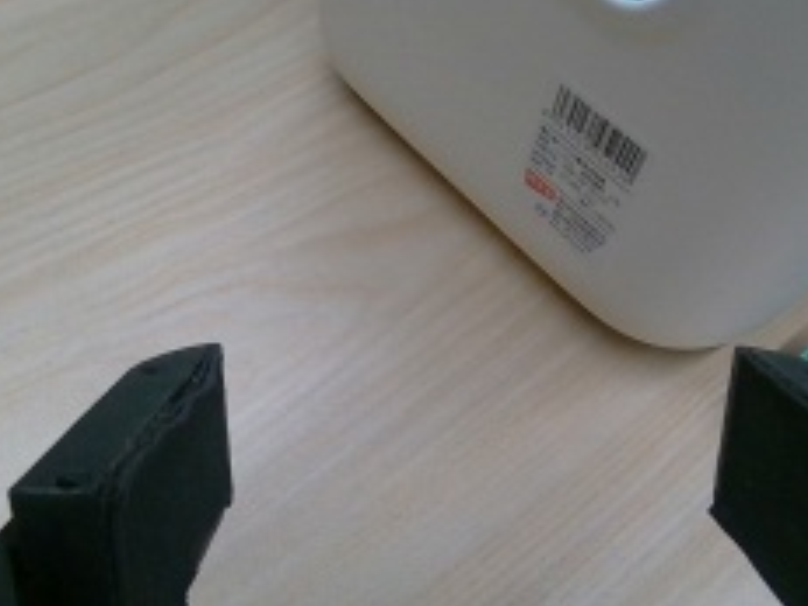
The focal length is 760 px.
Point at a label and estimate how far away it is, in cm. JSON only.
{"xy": [585, 162], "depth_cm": 16.4}
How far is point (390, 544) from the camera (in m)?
0.169
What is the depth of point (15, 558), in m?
0.068
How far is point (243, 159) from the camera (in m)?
0.225
